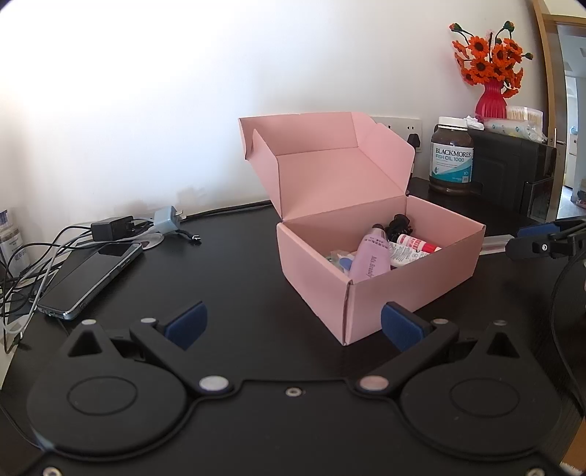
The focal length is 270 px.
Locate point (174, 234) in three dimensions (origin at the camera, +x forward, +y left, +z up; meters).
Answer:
(0.396, 0.184, 0.008)

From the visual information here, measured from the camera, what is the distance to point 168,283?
274 mm

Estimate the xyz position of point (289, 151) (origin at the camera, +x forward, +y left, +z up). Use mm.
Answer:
(338, 4, 114)

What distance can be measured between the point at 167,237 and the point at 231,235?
0.351 ft

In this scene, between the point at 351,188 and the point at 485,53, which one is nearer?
the point at 351,188

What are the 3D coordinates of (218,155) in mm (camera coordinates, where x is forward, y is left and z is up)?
(476, 138, 155)

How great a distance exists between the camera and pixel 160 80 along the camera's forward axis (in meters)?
0.381

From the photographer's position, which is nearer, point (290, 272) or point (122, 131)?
point (290, 272)

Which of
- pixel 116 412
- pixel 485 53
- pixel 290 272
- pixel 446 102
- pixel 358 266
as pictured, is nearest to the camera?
pixel 116 412

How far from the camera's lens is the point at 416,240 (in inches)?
10.69

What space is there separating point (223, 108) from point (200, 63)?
102 mm

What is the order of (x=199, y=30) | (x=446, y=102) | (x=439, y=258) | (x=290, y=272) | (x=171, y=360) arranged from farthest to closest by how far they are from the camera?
1. (x=446, y=102)
2. (x=199, y=30)
3. (x=290, y=272)
4. (x=439, y=258)
5. (x=171, y=360)

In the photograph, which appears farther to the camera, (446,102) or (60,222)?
(446,102)

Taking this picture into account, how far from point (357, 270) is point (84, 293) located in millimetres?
282

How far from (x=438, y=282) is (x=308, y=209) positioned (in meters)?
0.143

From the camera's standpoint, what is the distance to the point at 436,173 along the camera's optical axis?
0.508 m

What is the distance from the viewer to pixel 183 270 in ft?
0.981

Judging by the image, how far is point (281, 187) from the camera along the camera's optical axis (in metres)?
0.290

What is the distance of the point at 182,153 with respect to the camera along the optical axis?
1.471ft

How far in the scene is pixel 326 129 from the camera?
355mm

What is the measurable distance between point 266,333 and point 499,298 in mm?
223

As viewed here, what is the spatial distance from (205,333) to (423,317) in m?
0.178

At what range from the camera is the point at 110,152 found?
39.0 cm
